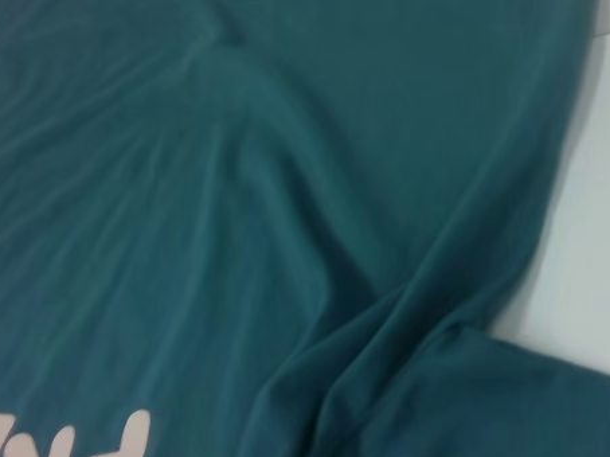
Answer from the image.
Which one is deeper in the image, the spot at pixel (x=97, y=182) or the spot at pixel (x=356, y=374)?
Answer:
the spot at pixel (x=97, y=182)
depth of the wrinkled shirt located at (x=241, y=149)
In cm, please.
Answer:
~40 centimeters
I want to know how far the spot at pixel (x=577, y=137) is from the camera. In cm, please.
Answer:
~31 centimeters
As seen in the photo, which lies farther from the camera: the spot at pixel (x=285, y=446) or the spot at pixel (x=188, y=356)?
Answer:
the spot at pixel (x=188, y=356)
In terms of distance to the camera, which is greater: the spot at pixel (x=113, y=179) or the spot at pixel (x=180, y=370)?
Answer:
the spot at pixel (x=113, y=179)
